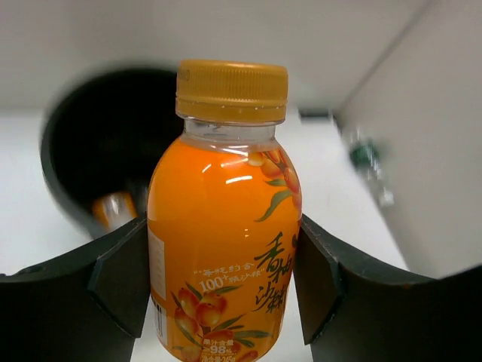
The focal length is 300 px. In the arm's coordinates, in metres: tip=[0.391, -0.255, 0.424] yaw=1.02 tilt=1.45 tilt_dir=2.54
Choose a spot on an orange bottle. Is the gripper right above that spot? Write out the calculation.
Orange bottle: at (224, 201)
Going straight down, the gripper lands at: (224, 217)
Offset right in the picture ≈ -0.016 m
Offset up in the picture ≈ -0.020 m, after correcting for the viewing angle (in raw pixels, the point is above the landing spot)
Picture right, in the arm's axes = (cos(yaw), sin(yaw)) = (cos(1.02), sin(1.02)) = (0.523, 0.852)
Picture up, in the arm's axes = (-sin(yaw), cos(yaw)) = (-0.852, 0.523)
Move = offset right · picture right + offset up · picture up = -0.016 · (0.523, 0.852) + (-0.020) · (-0.852, 0.523) = (0.009, -0.024) m
Goal = tip + move = (0.391, -0.255) + (0.009, -0.024) = (0.400, -0.279) m
Length of the move = √(0.009² + (-0.024)²) = 0.026 m
Lined up (within 0.02 m)? 0.026 ≥ 0.02, so no
